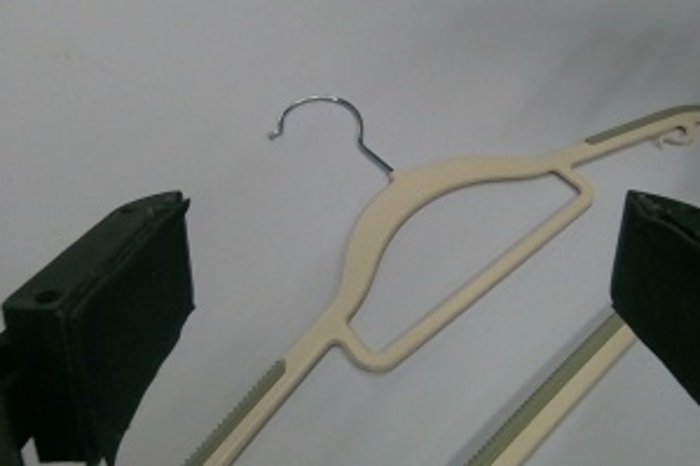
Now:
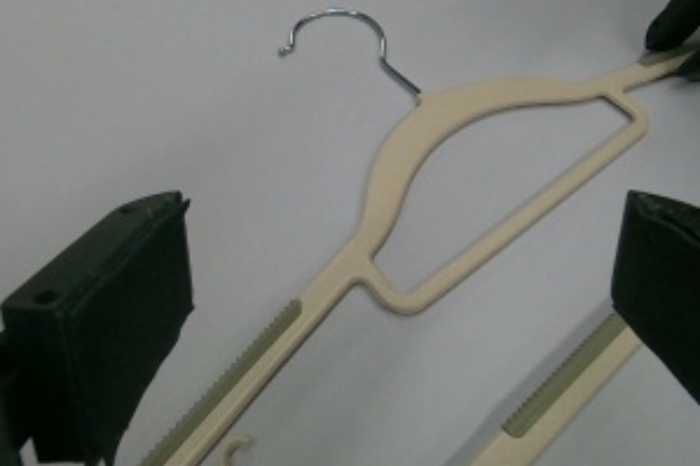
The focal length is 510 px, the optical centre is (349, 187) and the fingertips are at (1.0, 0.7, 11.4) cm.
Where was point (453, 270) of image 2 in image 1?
[419, 331]
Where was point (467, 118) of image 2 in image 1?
[435, 192]
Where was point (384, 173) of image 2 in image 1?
[360, 244]
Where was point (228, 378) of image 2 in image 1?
[220, 431]
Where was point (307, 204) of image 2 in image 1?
[292, 273]
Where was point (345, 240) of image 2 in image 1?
[324, 304]
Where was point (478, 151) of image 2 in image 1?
[444, 222]
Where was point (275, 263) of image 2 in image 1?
[262, 327]
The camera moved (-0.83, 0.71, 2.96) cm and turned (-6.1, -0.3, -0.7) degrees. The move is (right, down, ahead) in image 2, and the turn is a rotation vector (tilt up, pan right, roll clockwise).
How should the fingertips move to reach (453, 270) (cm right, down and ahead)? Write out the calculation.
In image 1: (419, 331)
Lens distortion: small
Corrected for the turn = (419, 331) rotated by (6.1, 0.3, 0.7) degrees = (419, 275)
Shift in x = 419 − 453 = -34 px
Pixels from centre = 419 − 349 = 70 px
Depth = (focal length × move right − pixels from centre × move ahead) ÷ shift = (510 × (-0.83) − 70 × 2.96) ÷ (-34) = (-423.3 − 207.2) ÷ (-34) = -630.5 ÷ (-34) = 18.5 cm
Right of the camera = (x − centre x) × depth ÷ focal length = (453 − 349) × 18.5 ÷ 510 = 3.8 cm
Down from the camera = (y − centre y) × depth ÷ focal length = (270 − 187) × 18.5 ÷ 510 = 3.0 cm
Offset = (right, down, depth) − fingertips = (3.8, 3.0, 18.5) − (1.0, 0.7, 11.4) = (2.8, 2.3, 7.1) cm
Is that point where the fingertips would close? no
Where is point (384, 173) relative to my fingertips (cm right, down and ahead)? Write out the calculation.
In image 1: (360, 244)
Lens distortion: small
Corrected for the turn = (360, 244) rotated by (6.1, 0.3, 0.7) degrees = (362, 190)
Shift in x = 362 − 384 = -22 px
Pixels from centre = 362 − 349 = 13 px
Depth = (focal length × move right − pixels from centre × move ahead) ÷ shift = (510 × (-0.83) − 13 × 2.96) ÷ (-22) = (-423.3 − 38.48) ÷ (-22) = -461.78 ÷ (-22) = 21.0 cm
Right of the camera = (x − centre x) × depth ÷ focal length = (384 − 349) × 21.0 ÷ 510 = 1.4 cm
Down from the camera = (y − centre y) × depth ÷ focal length = (173 − 187) × 21.0 ÷ 510 = -0.6 cm
Offset = (right, down, depth) − fingertips = (1.4, -0.6, 21.0) − (1.0, 0.7, 11.4) = (0.4, -1.3, 9.6) cm
Is that point where the fingertips would close? no
